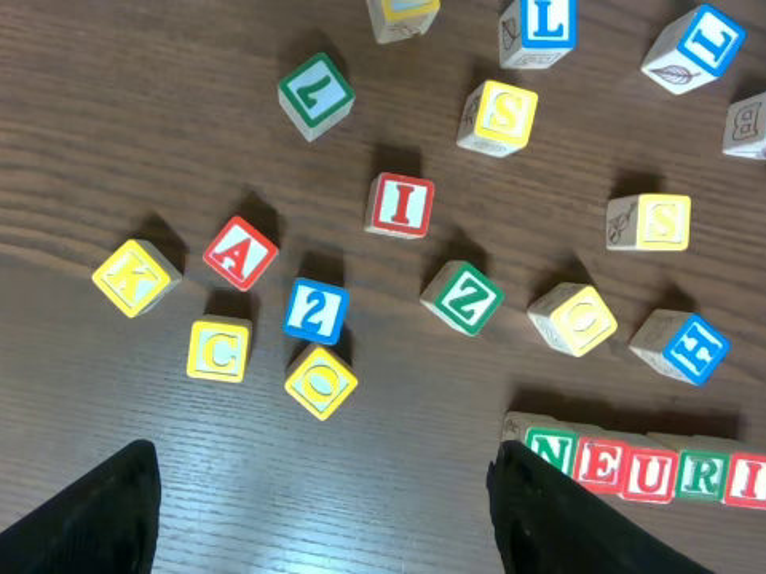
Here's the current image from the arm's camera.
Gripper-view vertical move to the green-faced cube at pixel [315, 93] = Up.
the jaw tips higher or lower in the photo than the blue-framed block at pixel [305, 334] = Lower.
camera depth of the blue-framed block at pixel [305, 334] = 27.4 centimeters.
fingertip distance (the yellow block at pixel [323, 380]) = 18.2 centimeters.
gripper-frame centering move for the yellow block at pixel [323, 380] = Right by 0.2 centimeters / down by 9.4 centimeters.
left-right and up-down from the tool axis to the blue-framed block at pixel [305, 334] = Left by 0.8 centimeters / down by 7.0 centimeters.
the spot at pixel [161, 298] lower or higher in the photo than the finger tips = Higher.
